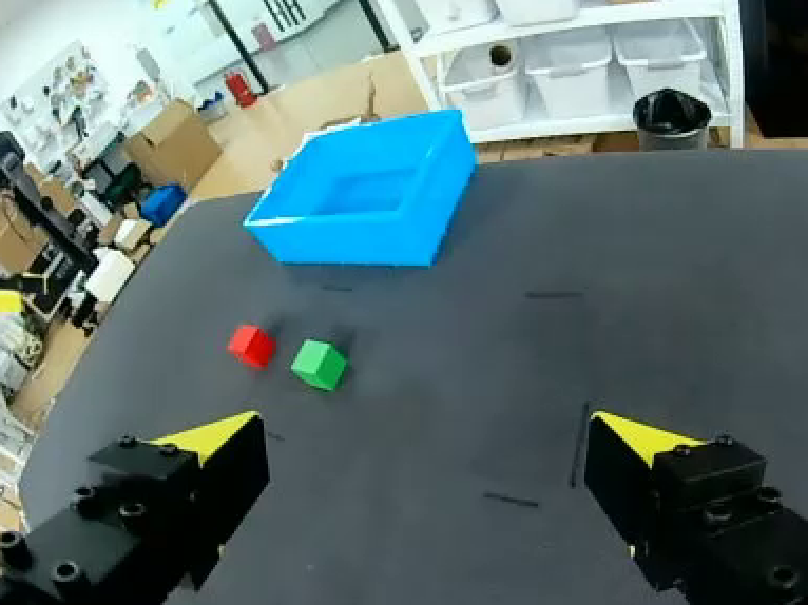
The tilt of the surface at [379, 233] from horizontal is 88°.
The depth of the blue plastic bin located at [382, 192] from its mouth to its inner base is 6.9 centimetres.
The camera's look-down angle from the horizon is 43°.
